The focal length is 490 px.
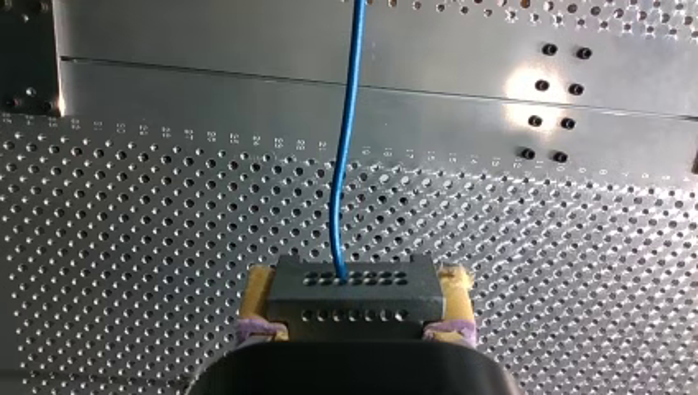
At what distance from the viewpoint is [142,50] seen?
1.328ft

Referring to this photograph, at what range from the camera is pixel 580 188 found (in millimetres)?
448

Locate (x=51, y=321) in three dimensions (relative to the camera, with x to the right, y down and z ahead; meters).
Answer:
(-0.285, 0.105, 0.474)

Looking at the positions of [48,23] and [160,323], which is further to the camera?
[160,323]

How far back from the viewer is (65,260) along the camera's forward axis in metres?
0.455

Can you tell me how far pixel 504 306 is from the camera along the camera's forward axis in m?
0.483

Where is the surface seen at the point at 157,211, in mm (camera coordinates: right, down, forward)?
(-174, 0, 446)

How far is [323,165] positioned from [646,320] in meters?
0.353

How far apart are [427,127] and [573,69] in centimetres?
12.9

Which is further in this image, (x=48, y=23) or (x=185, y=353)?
(x=185, y=353)

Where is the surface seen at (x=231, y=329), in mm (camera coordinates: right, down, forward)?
(-116, 115, 479)

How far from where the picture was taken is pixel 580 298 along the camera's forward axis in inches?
18.98

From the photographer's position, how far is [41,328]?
0.474 metres

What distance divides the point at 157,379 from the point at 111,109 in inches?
10.35

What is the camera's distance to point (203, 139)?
426mm

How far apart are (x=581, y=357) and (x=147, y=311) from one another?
0.431 meters

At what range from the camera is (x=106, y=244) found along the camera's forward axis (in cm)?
45.1

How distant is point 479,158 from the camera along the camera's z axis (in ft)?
1.433

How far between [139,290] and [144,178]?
0.354 ft

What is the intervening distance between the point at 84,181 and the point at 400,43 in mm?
296
